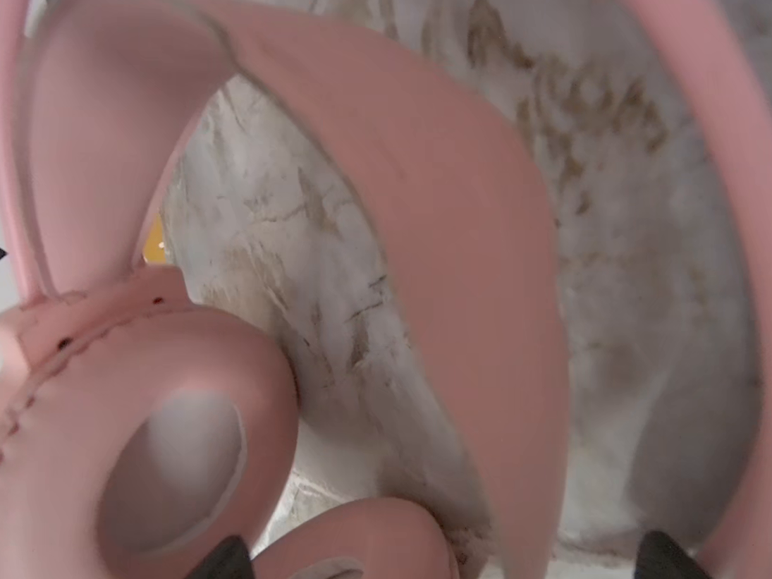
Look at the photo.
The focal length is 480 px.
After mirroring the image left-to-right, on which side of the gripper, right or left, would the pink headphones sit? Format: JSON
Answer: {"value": "right"}
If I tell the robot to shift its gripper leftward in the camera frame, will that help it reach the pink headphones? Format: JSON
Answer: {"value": "yes"}
